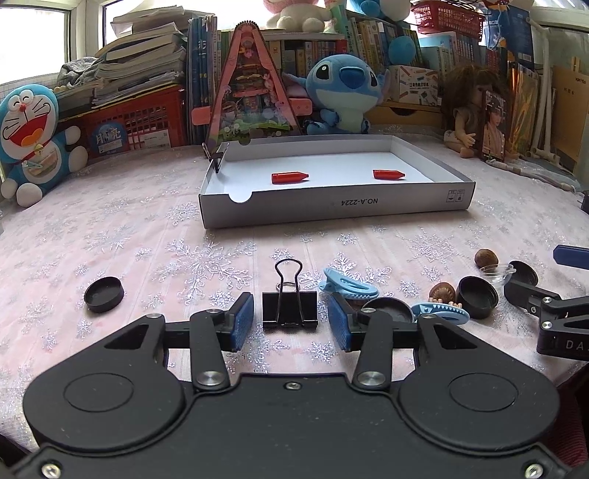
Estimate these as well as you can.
Input: the depth at pixel 207,183? Use centimeters. Reply in plain English.
Output: Pixel 207,183 sits about 27 centimetres away.
Input: the depth at pixel 103,292? Use centimeters. Reply in plain English.
Output: Pixel 103,292 sits about 17 centimetres away.
Input: the depth at pixel 83,137? Use centimeters. Reply in plain English.
Output: Pixel 83,137 sits about 46 centimetres away.
